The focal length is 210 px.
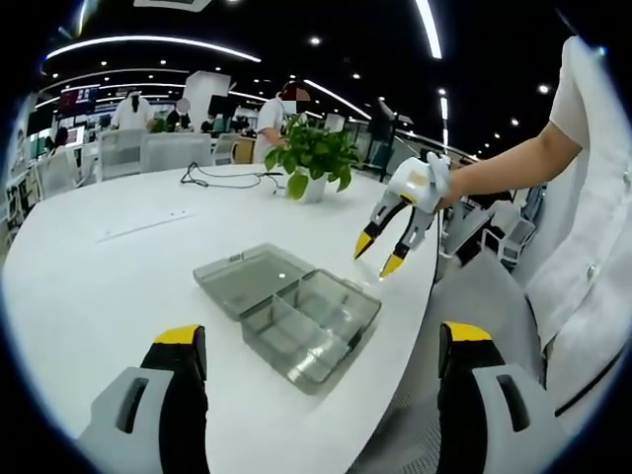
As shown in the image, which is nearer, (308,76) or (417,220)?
(417,220)

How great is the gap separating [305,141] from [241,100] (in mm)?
5346

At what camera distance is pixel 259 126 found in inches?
53.66

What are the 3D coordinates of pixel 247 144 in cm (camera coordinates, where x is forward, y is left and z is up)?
(412.8, 162.6, 202.9)

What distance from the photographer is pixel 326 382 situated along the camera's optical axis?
0.645 ft

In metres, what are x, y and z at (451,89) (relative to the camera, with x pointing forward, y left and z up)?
(2.686, -2.567, 2.857)

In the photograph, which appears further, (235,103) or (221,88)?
(221,88)

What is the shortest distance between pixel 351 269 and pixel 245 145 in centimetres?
457.1

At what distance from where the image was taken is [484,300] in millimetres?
235

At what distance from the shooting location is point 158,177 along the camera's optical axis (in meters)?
0.704

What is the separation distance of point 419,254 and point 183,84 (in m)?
6.411

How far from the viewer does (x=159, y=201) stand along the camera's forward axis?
0.493m

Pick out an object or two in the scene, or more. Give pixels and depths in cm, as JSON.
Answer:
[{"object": "potted plant", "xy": [311, 157], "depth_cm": 66.1}]

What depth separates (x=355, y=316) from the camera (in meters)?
0.300

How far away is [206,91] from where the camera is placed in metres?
3.752

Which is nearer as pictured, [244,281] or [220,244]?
[244,281]

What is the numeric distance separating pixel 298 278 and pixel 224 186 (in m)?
0.620

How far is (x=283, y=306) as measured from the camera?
0.782 feet
